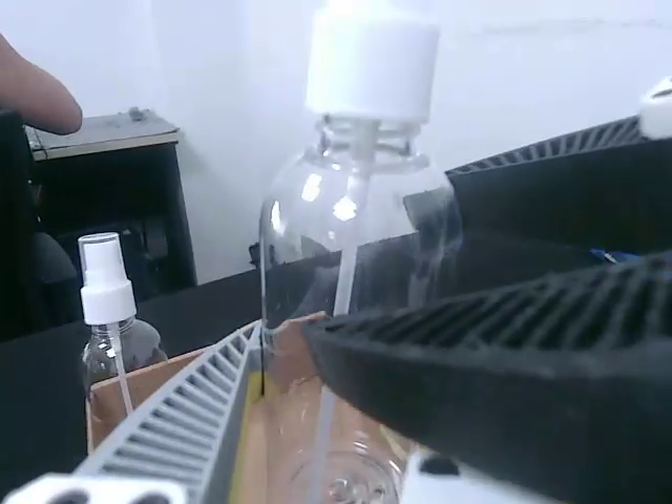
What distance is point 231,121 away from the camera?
5.482 feet

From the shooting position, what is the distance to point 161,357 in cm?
25.6

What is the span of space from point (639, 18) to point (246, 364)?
728mm

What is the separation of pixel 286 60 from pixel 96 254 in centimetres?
131.2

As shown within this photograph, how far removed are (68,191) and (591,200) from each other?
164.7 cm

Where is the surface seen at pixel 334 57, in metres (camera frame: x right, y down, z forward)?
(0.002, -0.039, 0.100)

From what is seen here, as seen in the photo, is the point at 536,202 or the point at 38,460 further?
the point at 38,460

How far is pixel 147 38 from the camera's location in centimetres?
160.1

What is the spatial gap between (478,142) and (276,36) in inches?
32.09

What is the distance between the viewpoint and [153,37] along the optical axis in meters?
1.587

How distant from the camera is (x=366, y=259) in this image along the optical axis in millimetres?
111

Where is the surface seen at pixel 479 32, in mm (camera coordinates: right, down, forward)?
(260, -355, 795)

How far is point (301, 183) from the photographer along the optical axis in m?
0.115

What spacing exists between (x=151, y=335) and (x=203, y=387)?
0.152m

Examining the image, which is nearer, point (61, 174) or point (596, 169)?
point (596, 169)

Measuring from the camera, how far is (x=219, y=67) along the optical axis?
5.269 feet

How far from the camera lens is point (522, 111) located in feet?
2.540

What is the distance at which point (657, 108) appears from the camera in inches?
4.01

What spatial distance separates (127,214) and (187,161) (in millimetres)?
279

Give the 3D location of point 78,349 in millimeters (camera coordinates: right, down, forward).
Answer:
(-205, 87, 402)

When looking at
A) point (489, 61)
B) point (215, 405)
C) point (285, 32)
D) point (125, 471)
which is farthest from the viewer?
point (285, 32)

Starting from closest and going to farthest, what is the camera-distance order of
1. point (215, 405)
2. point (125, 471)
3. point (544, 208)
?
point (125, 471)
point (215, 405)
point (544, 208)

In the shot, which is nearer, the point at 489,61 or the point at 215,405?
the point at 215,405
